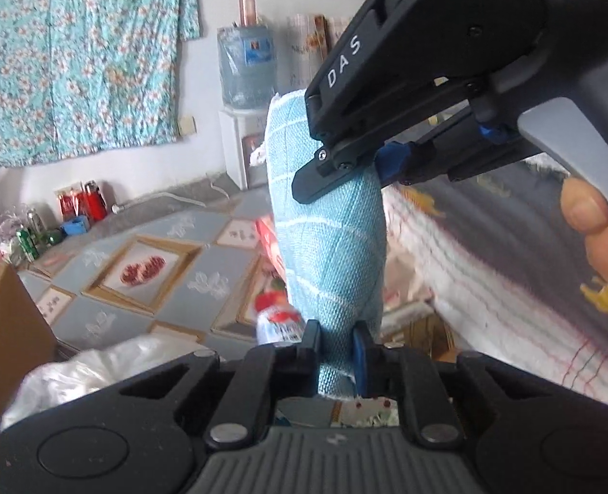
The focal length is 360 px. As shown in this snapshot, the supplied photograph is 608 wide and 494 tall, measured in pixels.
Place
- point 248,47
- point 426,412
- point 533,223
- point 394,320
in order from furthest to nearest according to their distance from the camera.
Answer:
1. point 248,47
2. point 533,223
3. point 394,320
4. point 426,412

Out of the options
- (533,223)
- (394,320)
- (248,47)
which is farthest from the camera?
(248,47)

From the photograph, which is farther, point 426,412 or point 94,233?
point 94,233

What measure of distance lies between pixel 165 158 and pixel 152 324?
1484 millimetres

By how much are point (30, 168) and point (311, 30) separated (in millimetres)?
1488

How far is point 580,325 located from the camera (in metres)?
0.220

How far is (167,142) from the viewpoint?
63.30 inches

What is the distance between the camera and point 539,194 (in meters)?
0.428

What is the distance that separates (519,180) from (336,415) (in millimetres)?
429

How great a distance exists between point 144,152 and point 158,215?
340 millimetres

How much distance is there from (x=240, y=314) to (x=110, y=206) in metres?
1.563

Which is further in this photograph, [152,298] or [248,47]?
[248,47]

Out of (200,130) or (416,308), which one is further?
(200,130)

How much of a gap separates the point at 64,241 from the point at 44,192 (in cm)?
27.3

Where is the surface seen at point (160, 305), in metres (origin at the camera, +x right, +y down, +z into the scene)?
(-0.160, 0.064, 0.374)

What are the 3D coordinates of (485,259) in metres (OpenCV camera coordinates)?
(0.165, 0.011, 0.298)

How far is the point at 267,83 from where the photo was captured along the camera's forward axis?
57.98 inches

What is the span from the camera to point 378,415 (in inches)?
9.46

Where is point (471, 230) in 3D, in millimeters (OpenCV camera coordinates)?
(168, -16, 334)

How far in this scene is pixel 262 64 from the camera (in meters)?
1.403

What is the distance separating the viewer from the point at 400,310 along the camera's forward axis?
0.909 feet

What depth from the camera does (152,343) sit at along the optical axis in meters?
0.231

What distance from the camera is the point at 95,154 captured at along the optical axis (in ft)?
4.824
